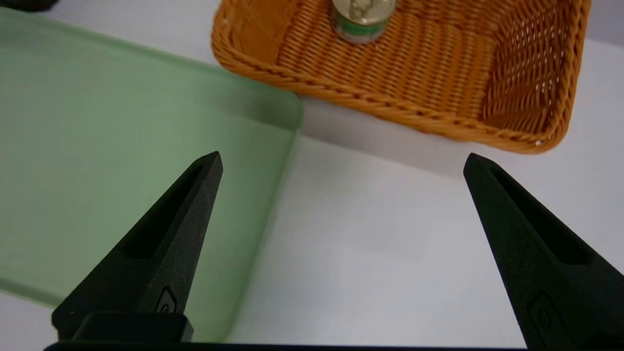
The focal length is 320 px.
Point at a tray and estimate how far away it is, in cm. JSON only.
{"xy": [466, 72], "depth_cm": 34.6}
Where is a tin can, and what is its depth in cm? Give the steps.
Position in the image: (360, 16)
Edge pixels: (332, 21), (387, 21)
Apparent span = 387 - 332 = 55 px
Physical span: about 5.8 cm
Distance from the camera = focal length * physical span / apparent span = 320 * 5.8 / 55 = 33.7 cm
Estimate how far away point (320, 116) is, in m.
0.342
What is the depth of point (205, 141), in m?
0.331
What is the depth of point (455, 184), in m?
0.327
